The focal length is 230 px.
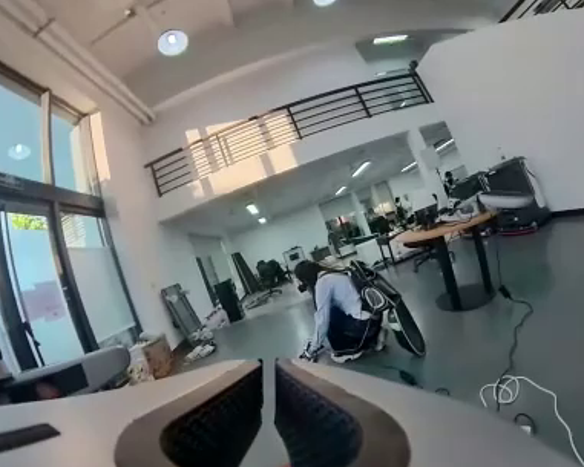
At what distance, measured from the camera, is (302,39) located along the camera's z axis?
405.8 cm

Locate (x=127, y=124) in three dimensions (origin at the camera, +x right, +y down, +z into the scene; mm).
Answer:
(-3117, -2179, 3652)

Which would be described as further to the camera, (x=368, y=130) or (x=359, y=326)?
(x=368, y=130)

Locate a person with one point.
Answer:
[347, 310]

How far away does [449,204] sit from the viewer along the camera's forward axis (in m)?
1.84

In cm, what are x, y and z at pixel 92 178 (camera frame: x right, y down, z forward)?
(-306.6, -91.3, 282.5)

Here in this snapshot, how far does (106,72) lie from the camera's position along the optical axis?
2646 mm

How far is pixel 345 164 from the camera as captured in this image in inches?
186.35

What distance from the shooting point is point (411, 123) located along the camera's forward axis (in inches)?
162.91

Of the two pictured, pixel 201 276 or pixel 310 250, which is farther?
pixel 310 250

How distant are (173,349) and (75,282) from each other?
1.78 m

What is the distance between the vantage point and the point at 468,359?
45.39 inches

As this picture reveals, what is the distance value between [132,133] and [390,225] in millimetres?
6532

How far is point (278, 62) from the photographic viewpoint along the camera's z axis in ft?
13.88

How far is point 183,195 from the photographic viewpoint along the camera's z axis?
3.93 m

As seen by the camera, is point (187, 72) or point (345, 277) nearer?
point (345, 277)

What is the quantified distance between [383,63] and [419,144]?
2.19 meters

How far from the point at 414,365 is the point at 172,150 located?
492.6 centimetres
